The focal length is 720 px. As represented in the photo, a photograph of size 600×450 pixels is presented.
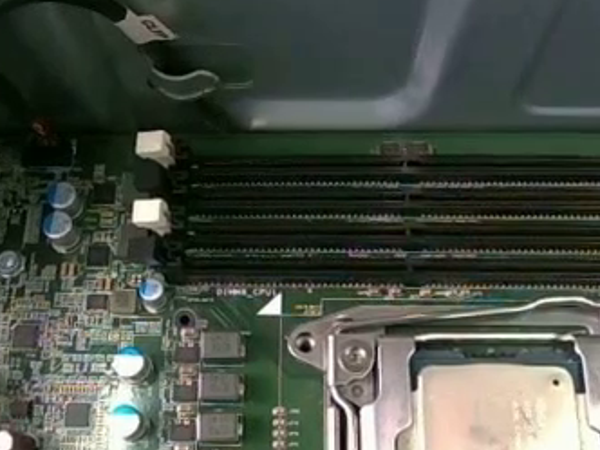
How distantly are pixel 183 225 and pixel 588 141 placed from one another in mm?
116

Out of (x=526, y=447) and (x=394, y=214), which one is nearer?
(x=526, y=447)

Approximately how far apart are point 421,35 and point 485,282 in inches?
2.56

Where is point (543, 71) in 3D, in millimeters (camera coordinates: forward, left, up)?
(190, -61, 38)

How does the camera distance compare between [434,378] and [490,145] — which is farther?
[490,145]

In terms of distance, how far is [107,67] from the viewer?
0.612 ft

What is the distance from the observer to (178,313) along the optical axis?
0.19 meters

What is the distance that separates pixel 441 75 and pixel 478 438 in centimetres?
9.2

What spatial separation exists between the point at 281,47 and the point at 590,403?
0.12 m

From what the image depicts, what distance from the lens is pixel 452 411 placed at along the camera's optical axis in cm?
17.3

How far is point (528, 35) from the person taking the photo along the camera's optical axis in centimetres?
17.7

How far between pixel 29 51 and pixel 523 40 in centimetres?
11.9

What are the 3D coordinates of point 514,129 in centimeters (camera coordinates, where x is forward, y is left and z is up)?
(21.2, -6.1, 2.7)

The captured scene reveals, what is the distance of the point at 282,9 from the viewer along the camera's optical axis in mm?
172

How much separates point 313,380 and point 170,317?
42 millimetres

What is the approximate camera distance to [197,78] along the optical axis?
19.2 centimetres

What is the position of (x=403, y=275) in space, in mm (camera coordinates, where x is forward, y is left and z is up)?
(192, -27, -14)

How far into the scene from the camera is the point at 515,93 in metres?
0.20

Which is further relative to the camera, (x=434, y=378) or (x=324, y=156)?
(x=324, y=156)

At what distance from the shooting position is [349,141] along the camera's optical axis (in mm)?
209

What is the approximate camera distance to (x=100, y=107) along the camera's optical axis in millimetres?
202
